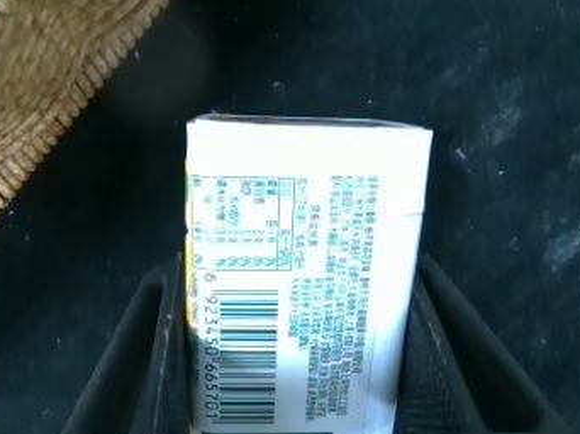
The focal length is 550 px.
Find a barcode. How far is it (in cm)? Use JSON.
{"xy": [245, 360], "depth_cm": 9.9}
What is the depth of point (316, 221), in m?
0.092
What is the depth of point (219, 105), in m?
0.124
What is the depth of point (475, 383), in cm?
8.7
